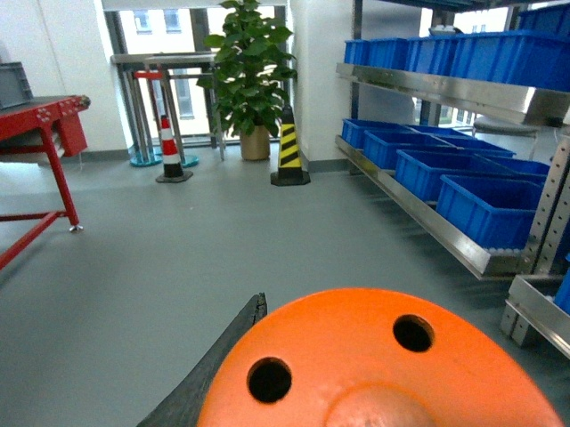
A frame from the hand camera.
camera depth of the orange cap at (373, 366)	7.7 centimeters
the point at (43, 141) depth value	211.8 centimeters
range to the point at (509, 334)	142.5 centimeters
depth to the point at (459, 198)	150.3 centimeters
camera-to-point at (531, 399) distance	7.4 centimeters
